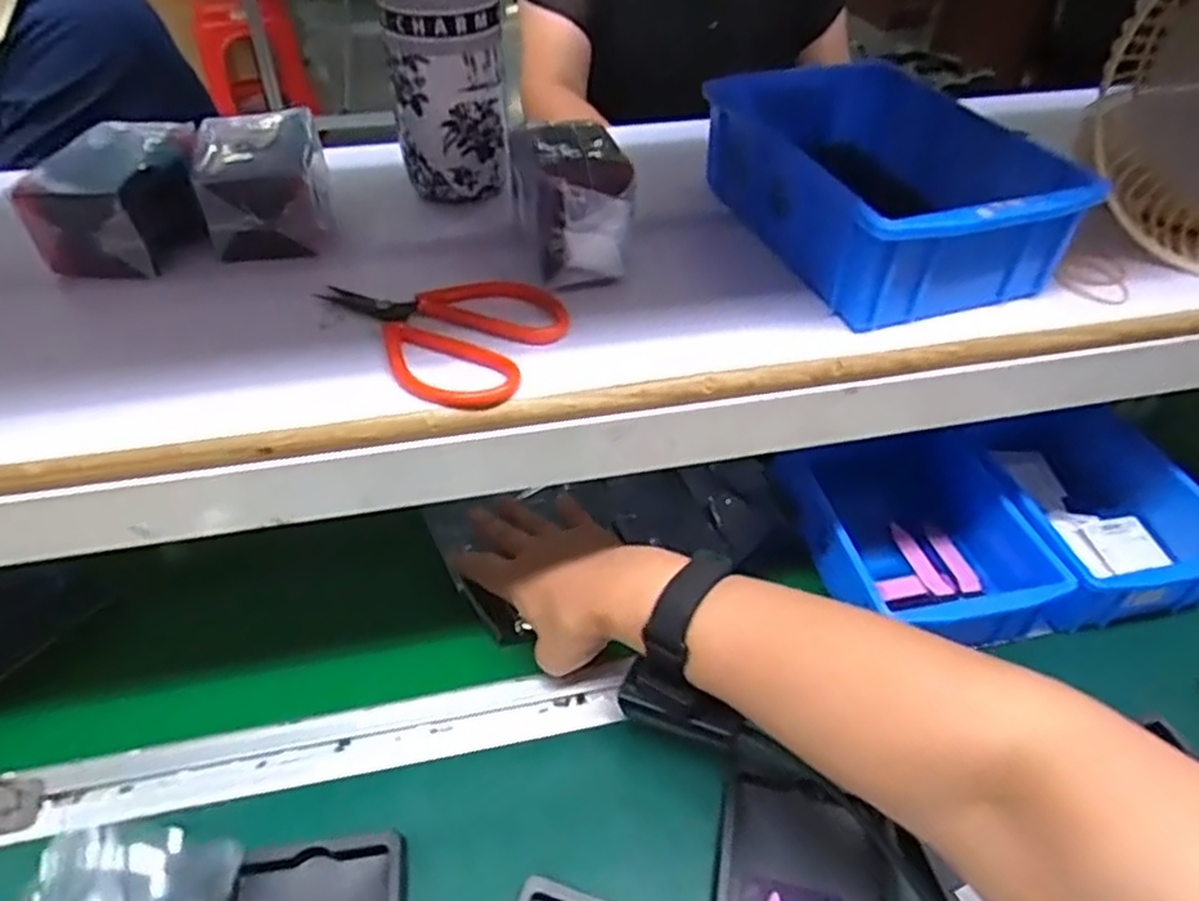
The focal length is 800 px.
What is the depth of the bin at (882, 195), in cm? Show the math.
Edge pixels: (705, 85), (1054, 272)
Real size across the line of sight ≈ 22.9 cm
Apparent size = √((1054 - 705)² + (272 - 85)²) = 396 px
Depth = focal length · real size / apparent size = 800 · 22.9 / 396 = 46.3 cm
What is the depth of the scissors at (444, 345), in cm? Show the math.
Edge pixels: (320, 298), (547, 290)
Real size across the line of sight ≈ 11.2 cm
Apparent size = √((547 - 320)² + (298 - 290)²) = 227 px
Depth = focal length · real size / apparent size = 800 · 11.2 / 227 = 39.5 cm
